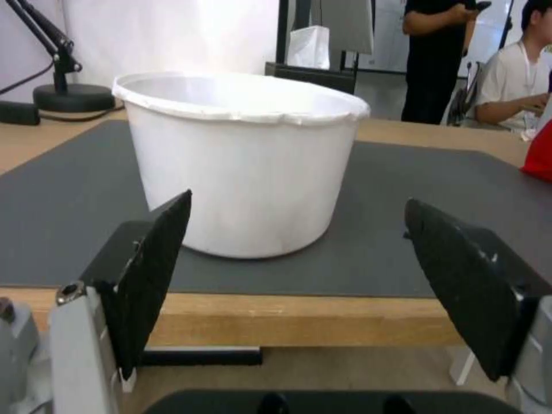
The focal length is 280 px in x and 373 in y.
depth reading for the point at (340,312) (meters) ... 0.203
depth reading for the point at (347,53) (meters) ... 2.570
depth reading for the point at (212,174) (meters) ... 0.201
depth reading for the point at (452,296) (meters) ... 0.093
